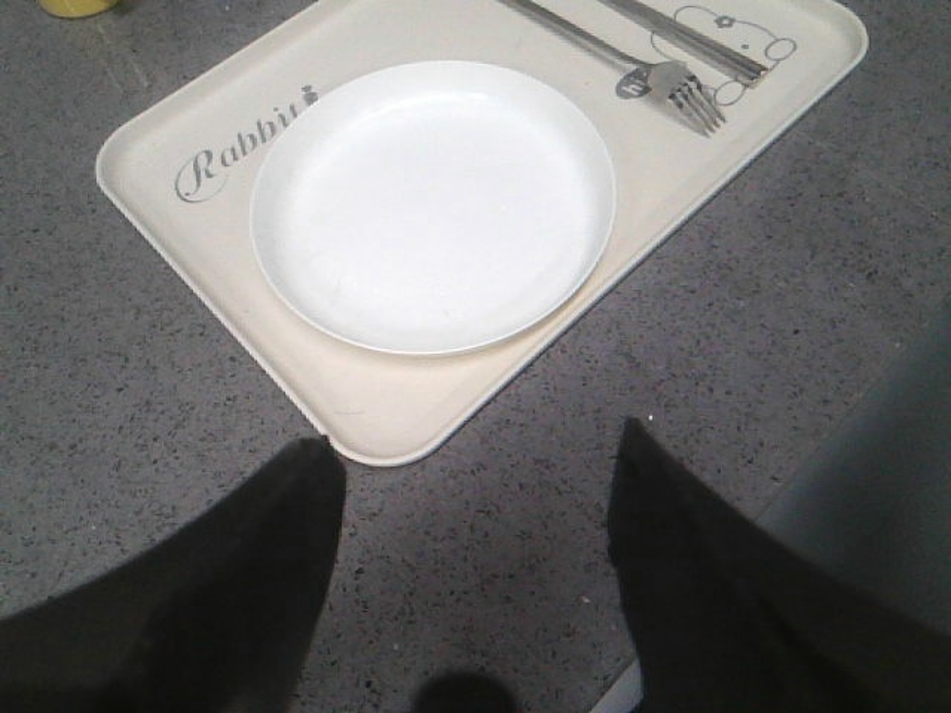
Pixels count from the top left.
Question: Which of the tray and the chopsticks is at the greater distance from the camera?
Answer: Of the tray and the chopsticks, the camera is farther from the chopsticks.

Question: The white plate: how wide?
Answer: The white plate has a width of 7 inches.

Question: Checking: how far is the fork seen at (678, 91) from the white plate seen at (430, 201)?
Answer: The distance from the fork to the white plate is 6 inches.

